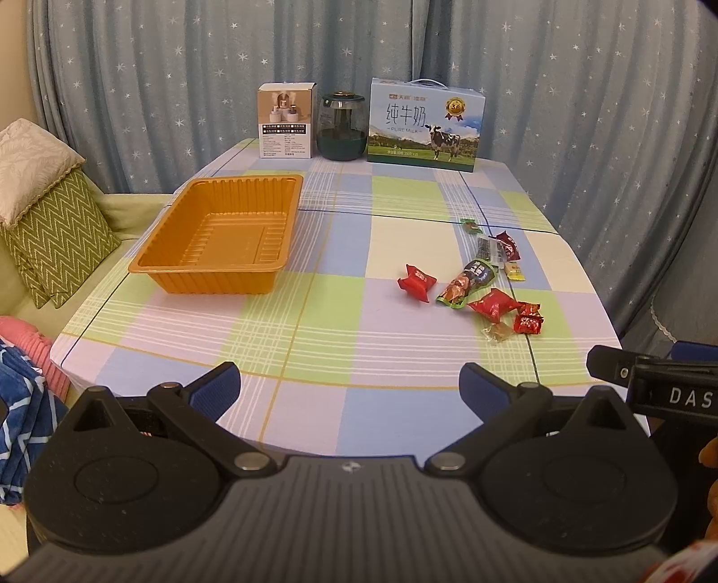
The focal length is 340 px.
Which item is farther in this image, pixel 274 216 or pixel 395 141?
pixel 395 141

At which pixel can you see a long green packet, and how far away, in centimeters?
(469, 283), 42.5 centimeters

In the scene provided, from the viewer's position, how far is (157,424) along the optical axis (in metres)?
0.079

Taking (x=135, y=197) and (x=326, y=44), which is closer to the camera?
(x=326, y=44)

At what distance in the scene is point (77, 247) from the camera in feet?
2.795

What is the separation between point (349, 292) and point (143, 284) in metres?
0.303

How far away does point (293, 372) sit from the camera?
339 millimetres

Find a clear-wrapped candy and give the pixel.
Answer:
(497, 333)

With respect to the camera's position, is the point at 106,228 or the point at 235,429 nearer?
the point at 235,429

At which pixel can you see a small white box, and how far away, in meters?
[285,121], 0.729 meters

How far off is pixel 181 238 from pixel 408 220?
0.385 meters

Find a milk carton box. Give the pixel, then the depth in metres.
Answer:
(426, 126), 0.712 metres

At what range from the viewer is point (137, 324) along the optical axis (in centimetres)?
37.1

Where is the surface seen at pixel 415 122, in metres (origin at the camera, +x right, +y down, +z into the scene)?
(0.152, -0.378, 0.709)

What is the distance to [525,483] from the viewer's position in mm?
48

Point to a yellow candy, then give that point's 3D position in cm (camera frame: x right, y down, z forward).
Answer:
(515,271), at (25.0, -1.8, 46.6)

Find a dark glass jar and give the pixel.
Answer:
(341, 128)

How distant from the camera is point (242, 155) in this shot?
80.7cm

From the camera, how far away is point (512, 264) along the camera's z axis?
476 mm

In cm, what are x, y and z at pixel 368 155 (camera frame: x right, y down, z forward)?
(4.3, -31.2, 77.4)

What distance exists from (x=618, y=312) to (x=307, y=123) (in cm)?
157.1

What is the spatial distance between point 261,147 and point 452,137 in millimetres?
471

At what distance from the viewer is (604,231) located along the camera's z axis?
1.015m
